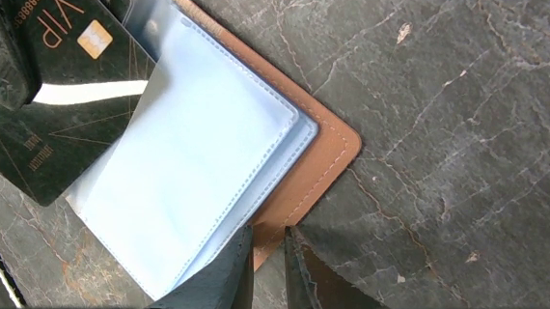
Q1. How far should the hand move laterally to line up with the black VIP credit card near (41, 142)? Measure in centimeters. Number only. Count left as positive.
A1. +8.9

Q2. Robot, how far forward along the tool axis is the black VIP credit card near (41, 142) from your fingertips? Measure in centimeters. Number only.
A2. 3.4

